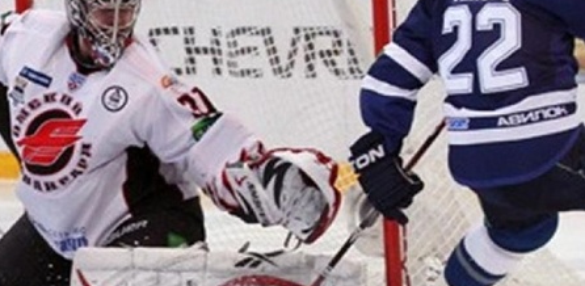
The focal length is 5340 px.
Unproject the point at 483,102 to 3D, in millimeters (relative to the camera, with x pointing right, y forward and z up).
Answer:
(337, 9449, 71)

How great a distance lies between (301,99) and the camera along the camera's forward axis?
39.0 feet

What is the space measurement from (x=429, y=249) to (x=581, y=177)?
1.17 metres

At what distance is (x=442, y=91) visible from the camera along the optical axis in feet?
35.4

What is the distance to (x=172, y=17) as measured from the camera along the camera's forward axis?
14673 millimetres

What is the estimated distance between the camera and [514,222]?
9546mm

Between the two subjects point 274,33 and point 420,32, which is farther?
point 274,33

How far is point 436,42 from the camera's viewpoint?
9531 millimetres

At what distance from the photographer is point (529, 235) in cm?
958

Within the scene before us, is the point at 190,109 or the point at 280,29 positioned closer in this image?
the point at 190,109

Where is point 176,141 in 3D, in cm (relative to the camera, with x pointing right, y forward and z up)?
(-22, 1009, 0)

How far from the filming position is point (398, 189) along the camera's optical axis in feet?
31.1

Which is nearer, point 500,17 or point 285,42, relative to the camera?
point 500,17

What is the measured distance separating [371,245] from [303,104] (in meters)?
1.15

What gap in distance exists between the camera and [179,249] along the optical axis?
10040 mm

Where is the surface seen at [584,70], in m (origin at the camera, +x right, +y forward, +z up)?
(0.80, 14.69, 0.20)

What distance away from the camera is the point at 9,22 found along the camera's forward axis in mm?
10433

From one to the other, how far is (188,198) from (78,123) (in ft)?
1.43

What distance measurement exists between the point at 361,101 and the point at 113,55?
634 millimetres

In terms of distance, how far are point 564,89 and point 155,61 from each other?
3.36 feet

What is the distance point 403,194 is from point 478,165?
144 millimetres
